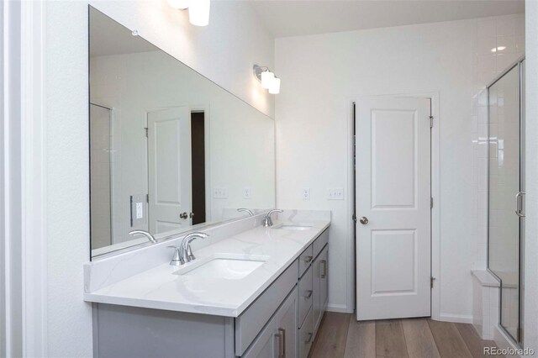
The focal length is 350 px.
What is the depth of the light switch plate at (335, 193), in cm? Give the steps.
Opposite edges: (328, 194), (343, 194)
True size ≈ 14.4 cm
Apparent size = 343 - 328 = 15 px
Depth = focal length · true size / apparent size = 350 · 14.4 / 15 = 336.0 cm
